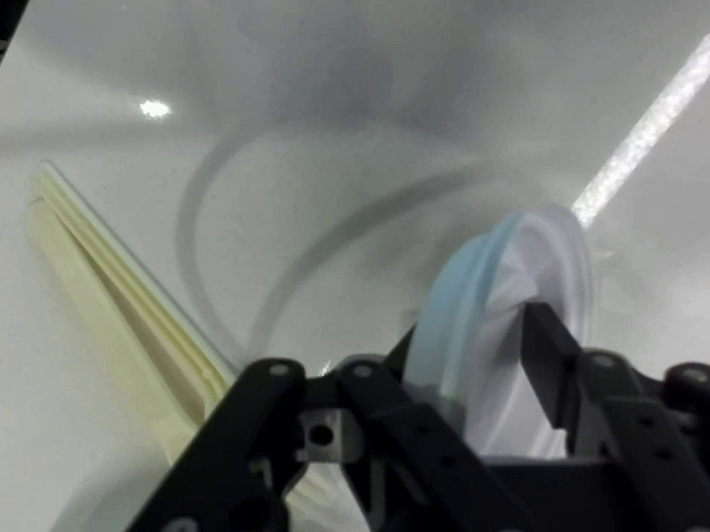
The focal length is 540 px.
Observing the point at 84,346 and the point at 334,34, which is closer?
the point at 334,34

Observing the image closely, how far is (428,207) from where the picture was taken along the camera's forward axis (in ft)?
0.566

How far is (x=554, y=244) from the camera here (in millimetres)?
161

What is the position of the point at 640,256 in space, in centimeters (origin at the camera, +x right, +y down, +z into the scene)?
(9.0, -0.3, 16.6)

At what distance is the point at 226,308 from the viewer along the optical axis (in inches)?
7.51

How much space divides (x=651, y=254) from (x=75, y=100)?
19.0 cm

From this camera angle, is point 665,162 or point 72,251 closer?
point 665,162

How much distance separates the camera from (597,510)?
0.083m

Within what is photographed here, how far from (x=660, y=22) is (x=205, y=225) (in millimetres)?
152

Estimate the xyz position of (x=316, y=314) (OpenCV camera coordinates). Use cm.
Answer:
(-1.3, 1.7, 18.6)

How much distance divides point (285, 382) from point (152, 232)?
0.096 m

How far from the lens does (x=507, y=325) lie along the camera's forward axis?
158mm

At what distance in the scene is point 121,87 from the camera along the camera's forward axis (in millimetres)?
178

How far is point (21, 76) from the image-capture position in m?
0.181

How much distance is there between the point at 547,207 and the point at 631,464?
0.315 feet

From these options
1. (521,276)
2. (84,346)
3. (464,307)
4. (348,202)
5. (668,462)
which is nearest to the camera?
(668,462)

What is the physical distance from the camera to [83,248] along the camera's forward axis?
0.192m

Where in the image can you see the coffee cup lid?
(492, 369)
